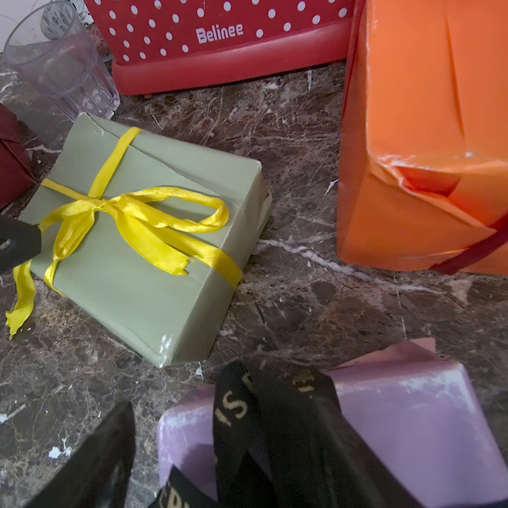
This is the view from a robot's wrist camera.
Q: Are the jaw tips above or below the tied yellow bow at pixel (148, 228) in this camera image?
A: below
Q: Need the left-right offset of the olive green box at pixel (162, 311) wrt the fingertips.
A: left by 1.4 inches
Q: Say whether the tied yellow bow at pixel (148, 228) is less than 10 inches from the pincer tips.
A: yes
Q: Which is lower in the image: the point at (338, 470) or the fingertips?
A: the point at (338, 470)
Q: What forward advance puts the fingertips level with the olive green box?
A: 2.9 inches
